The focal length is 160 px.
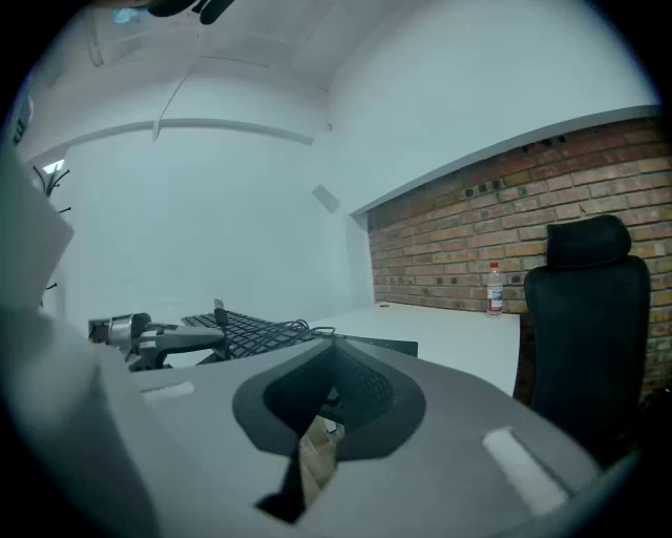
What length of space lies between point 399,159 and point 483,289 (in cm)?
82.9

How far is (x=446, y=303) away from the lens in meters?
0.758

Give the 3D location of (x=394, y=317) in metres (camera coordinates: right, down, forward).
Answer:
(0.300, 0.281, 0.782)

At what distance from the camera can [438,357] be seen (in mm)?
374

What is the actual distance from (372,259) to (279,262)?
0.702m

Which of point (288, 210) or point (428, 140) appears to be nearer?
point (428, 140)

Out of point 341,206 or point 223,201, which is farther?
point 341,206

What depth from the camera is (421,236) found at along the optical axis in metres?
0.884

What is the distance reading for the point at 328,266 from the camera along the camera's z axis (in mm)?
1202

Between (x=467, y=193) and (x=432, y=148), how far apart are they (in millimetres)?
291

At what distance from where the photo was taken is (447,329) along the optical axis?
536mm

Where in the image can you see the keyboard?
[236,329]

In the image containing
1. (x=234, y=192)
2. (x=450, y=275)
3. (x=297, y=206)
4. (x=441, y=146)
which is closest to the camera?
(x=441, y=146)

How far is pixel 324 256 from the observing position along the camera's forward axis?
1206mm

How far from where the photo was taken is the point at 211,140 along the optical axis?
2.863 ft

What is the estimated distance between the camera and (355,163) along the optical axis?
1108 mm

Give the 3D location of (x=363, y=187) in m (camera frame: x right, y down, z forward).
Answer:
(0.191, -0.545, 1.055)

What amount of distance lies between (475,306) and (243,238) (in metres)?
1.389
